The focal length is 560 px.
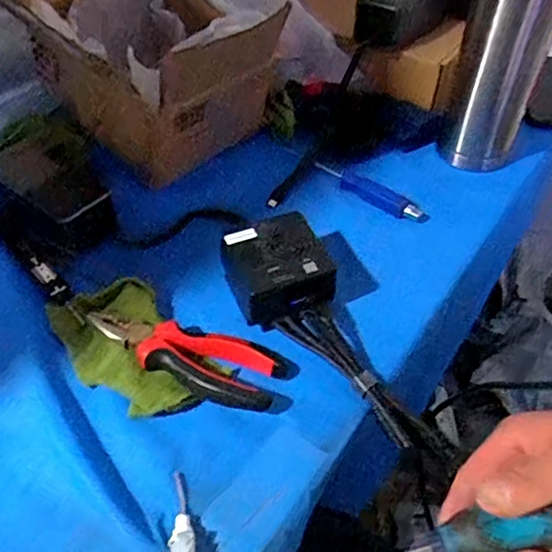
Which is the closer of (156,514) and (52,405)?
(156,514)

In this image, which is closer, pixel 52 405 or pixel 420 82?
pixel 52 405

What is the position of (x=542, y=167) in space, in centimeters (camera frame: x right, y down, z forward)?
(36.7, -15.0, 76.8)

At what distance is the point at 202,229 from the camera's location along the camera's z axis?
526 mm

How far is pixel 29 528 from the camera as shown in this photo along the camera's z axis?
1.142 ft

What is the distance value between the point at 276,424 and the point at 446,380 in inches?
24.26

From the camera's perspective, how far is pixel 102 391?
40.9 centimetres

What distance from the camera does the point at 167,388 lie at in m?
0.402

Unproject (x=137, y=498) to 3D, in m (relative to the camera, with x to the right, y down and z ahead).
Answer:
(-0.089, 0.142, 0.360)

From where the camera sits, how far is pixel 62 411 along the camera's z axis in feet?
1.303

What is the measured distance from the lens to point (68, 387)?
1.353ft

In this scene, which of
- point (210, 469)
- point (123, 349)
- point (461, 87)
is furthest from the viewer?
point (461, 87)

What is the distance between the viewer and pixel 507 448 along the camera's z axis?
0.325 m

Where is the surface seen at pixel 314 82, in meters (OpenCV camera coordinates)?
(0.045, -0.222, 0.638)

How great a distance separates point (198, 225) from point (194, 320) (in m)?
0.105

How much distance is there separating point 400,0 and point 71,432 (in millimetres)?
525

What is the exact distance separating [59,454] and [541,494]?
29.4 cm

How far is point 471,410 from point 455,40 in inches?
24.12

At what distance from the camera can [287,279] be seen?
434 mm

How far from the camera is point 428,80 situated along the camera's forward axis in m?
0.618

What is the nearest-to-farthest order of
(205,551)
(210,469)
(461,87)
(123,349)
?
(205,551)
(210,469)
(123,349)
(461,87)

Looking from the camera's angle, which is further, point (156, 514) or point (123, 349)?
point (123, 349)

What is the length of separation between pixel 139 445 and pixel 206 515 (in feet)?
0.222
